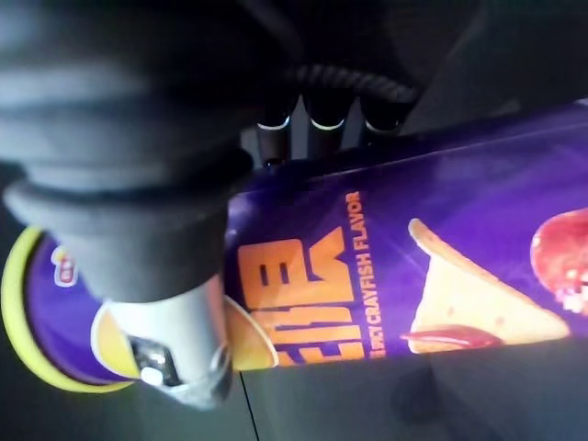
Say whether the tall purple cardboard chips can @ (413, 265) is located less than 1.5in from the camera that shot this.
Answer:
No
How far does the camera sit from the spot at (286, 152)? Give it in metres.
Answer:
0.138m
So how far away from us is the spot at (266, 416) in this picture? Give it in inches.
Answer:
9.9in
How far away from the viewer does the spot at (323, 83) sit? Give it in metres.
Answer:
0.069m
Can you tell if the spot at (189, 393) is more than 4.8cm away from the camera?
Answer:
Yes
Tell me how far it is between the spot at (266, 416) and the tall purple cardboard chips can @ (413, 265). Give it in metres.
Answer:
0.236m
